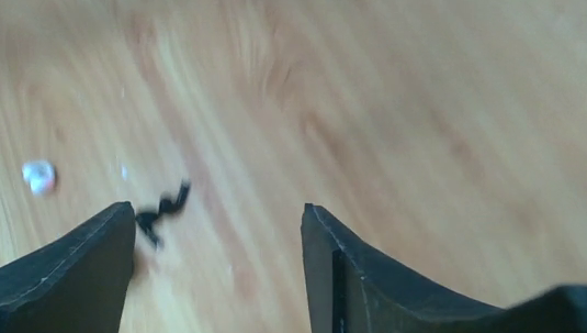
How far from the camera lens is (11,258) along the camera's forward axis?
35.5 cm

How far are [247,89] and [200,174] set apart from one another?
0.252ft

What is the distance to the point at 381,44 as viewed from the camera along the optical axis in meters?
0.372

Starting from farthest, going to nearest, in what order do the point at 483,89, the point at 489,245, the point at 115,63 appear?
the point at 115,63 → the point at 483,89 → the point at 489,245

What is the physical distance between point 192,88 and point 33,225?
172 millimetres

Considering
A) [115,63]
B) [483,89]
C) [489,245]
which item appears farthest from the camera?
[115,63]

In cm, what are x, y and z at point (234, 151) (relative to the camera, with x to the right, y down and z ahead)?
(-4.7, -1.2, 36.1)

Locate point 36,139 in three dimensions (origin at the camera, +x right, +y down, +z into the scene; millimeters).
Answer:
(-220, -23, 377)

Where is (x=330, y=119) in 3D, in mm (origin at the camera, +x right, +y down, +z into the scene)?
(27, -36, 361)

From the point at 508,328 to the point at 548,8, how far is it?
387 millimetres

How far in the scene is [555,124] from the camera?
348 millimetres

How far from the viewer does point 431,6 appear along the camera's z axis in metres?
0.376

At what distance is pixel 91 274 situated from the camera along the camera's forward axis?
9.8 cm

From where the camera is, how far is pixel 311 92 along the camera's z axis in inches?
14.46

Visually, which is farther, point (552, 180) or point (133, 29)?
point (133, 29)

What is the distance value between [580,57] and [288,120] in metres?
0.210

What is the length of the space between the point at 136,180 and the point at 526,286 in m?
0.284

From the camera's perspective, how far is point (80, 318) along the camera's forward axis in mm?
92

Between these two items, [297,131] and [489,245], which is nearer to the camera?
[489,245]

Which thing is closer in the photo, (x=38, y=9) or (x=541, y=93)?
(x=541, y=93)

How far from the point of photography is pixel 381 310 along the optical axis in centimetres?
7.1

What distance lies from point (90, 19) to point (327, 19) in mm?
209

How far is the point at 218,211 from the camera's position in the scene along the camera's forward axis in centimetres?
35.2
